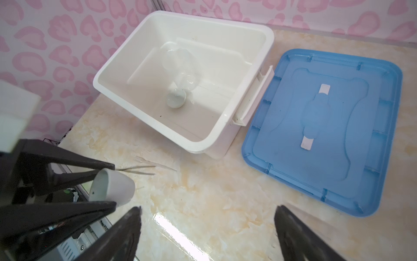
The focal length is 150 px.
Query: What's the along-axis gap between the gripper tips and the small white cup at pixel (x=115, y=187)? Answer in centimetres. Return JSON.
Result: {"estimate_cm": 5.9}
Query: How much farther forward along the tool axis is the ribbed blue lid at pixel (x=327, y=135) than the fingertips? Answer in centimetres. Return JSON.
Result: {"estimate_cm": 21.0}
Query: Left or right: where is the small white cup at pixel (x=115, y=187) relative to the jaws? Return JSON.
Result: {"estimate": "left"}
